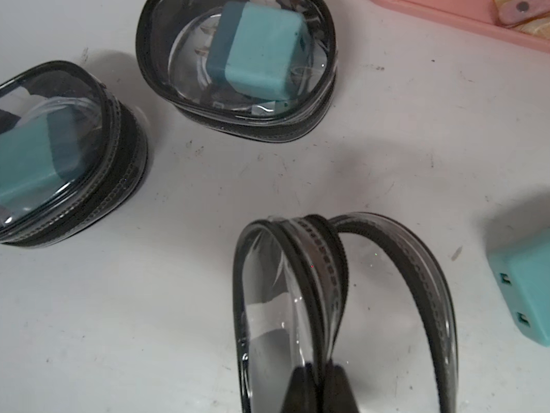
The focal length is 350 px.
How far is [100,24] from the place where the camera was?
23.4 centimetres

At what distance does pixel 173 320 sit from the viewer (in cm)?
20.2

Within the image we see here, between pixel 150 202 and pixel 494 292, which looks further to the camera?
pixel 150 202

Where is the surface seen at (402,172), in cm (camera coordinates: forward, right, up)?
(18.3, 7.1, 1.8)

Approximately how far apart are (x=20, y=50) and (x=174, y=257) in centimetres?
16.9

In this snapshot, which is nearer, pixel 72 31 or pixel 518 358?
pixel 518 358

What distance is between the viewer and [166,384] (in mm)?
200

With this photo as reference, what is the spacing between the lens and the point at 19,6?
0.249m

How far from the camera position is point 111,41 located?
231 millimetres

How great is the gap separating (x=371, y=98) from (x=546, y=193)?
103 millimetres

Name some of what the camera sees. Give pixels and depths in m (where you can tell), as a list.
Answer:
- packed adapter [33, 166]: 0.188 m
- open case [277, 300]
- packed cable [63, 104]

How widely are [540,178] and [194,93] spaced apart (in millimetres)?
184

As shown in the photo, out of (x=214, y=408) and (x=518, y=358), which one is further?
(x=214, y=408)

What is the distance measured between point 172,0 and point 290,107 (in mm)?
81

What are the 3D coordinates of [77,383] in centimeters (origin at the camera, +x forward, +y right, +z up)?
(21.0, -10.5, -8.9)

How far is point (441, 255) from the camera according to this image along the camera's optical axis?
17.5 centimetres

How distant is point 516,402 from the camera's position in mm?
161

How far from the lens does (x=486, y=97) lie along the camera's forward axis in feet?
0.581
